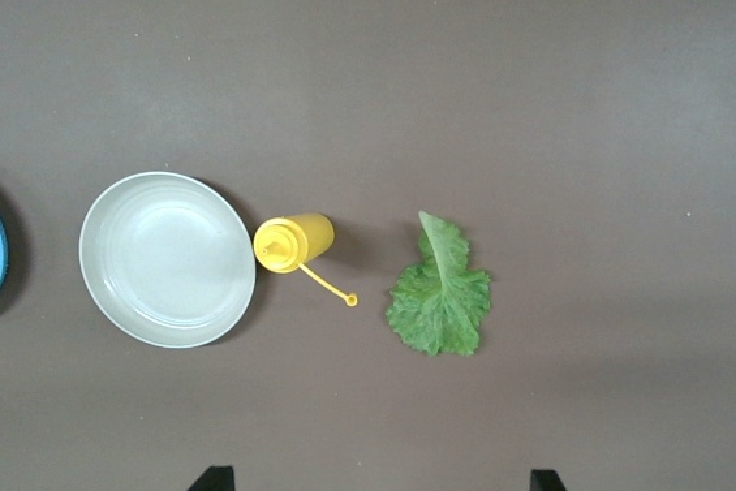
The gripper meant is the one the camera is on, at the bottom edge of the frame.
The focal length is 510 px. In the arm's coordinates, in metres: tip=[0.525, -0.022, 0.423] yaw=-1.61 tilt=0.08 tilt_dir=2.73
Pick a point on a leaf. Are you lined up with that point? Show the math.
Leaf: pixel (440, 292)
Where the gripper would land: (417, 280)
Offset right in the picture ≈ 0.026 m
Offset up in the picture ≈ -0.012 m
Picture right, in the arm's axes = (cos(yaw), sin(yaw)) = (cos(-1.61), sin(-1.61)) = (-0.039, -0.999)
Picture up, in the arm's axes = (-sin(yaw), cos(yaw)) = (0.999, -0.039)
Move = offset right × picture right + offset up × picture up = 0.026 × (-0.039, -0.999) + (-0.012) × (0.999, -0.039) = (-0.013, -0.026) m
Target = tip + move = (0.525, -0.022) + (-0.013, -0.026) = (0.512, -0.048) m
Distance to move = √((-0.013)² + (-0.026)²) = 0.029 m
Lined up (within 0.02 m)? 0.029 ≥ 0.02, so no
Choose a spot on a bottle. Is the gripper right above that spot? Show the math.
Bottle: pixel (293, 240)
Where the gripper would land: (417, 280)
Offset right in the picture ≈ -0.099 m
Offset up in the picture ≈ 0.058 m
Picture right, in the arm's axes = (cos(yaw), sin(yaw)) = (cos(-1.61), sin(-1.61)) = (-0.039, -0.999)
Picture up, in the arm's axes = (-sin(yaw), cos(yaw)) = (0.999, -0.039)
Move = offset right × picture right + offset up × picture up = -0.099 × (-0.039, -0.999) + 0.058 × (0.999, -0.039) = (0.062, 0.097) m
Target = tip + move = (0.525, -0.022) + (0.062, 0.097) = (0.587, 0.075) m
Distance to move = √(0.062² + 0.097²) = 0.115 m
Lined up (within 0.02 m)? 0.115 ≥ 0.02, so no
